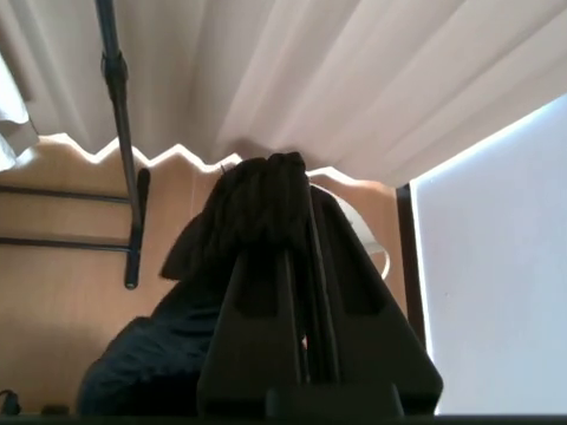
i need the depth for the spot at (20,341)
Answer in centimetres. Return JSON. Answer: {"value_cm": 106}
From this vantage point, how far off is the spot at (390,242) in centimetres? Return JSON. Answer: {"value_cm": 158}
Tell me whether the spot at (384,188) is closer to the camera than the spot at (151,82). Return JSON. Answer: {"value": false}
Distance between the spot at (377,148) and the spot at (385,200) please
Answer in centimetres. Return JSON. Answer: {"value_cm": 38}
How far apart, point to point, are the spot at (189,154) and the spot at (390,242) in centimetres? Return JSON. Answer: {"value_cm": 86}
